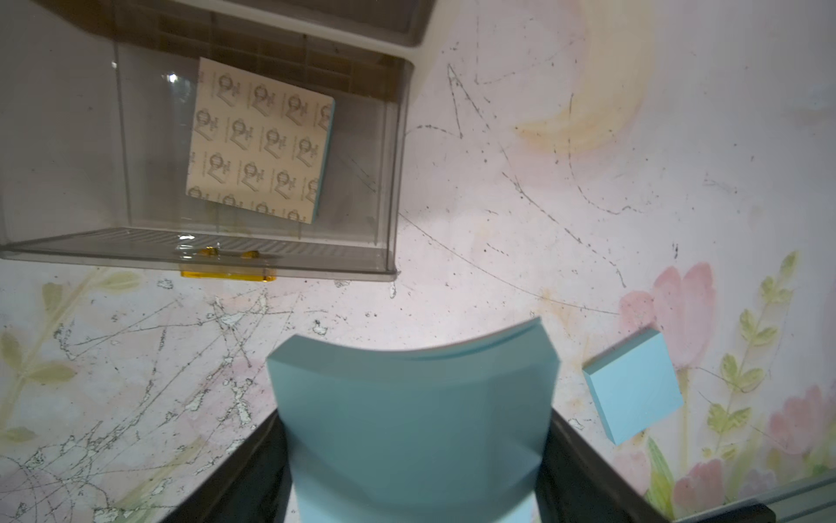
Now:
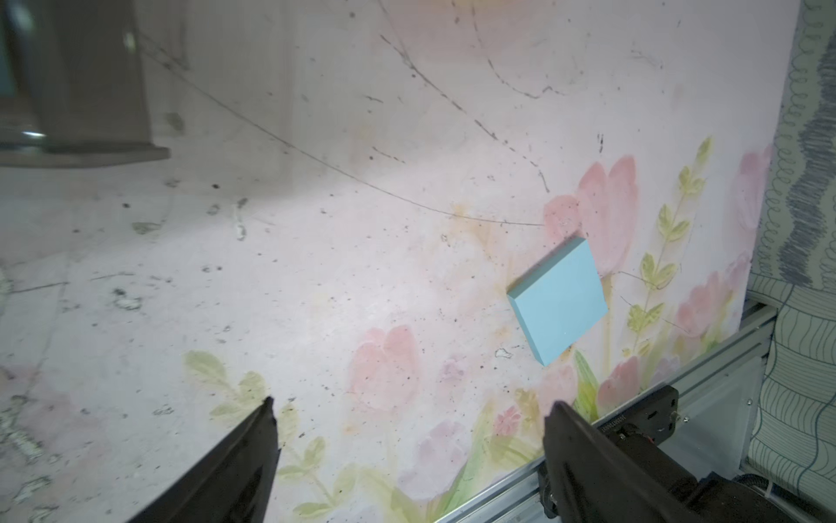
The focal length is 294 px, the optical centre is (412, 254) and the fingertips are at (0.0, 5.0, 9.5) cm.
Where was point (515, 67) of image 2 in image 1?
[600, 192]
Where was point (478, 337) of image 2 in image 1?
[553, 403]
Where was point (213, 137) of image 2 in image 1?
[390, 232]
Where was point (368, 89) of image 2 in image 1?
[489, 205]
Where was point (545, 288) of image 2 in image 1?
[619, 369]
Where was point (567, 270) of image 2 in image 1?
[641, 357]
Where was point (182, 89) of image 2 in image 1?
[378, 204]
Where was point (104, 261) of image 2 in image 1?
[314, 301]
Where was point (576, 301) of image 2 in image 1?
[649, 388]
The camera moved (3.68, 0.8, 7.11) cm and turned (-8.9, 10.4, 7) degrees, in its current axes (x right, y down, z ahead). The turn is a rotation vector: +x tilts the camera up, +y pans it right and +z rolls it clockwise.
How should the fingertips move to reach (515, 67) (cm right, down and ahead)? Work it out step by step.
Same point in image 1: (600, 192)
Lens distortion: small, but non-square pixels can throw off triangulation
Estimated depth ≈ 19.1 cm
Right of the camera ≈ 6.7 cm
Down from the camera ≈ -11.4 cm
Offset = (right, down, depth) - fingertips = (6.7, -11.4, 19.1) - (0.0, 5.0, 9.5) = (6.7, -16.4, 9.6) cm
Is that point where the fingertips would close? no
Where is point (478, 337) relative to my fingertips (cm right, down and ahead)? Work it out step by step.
Same point in image 1: (553, 403)
Lens distortion: small
Without the rotation = (553, 403) rotated by (8.9, -10.4, -7) degrees = (498, 329)
Shift in x = 498 - 478 = 20 px
Pixels from centre = 498 - 412 = 86 px
Depth = (focal length × move right - pixels from centre × move ahead) / shift = (294 × 3.68 - 86 × 7.11) / 20 = (1081.92 - 611.46) / 20 = 470.46 / 20 = 23.5 cm
Right of the camera ≈ 5.2 cm
Down from the camera ≈ 6.2 cm
Offset = (right, down, depth) - fingertips = (5.2, 6.2, 23.5) - (0.0, 5.0, 9.5) = (5.2, 1.2, 14.0) cm
Is that point where the fingertips would close? no
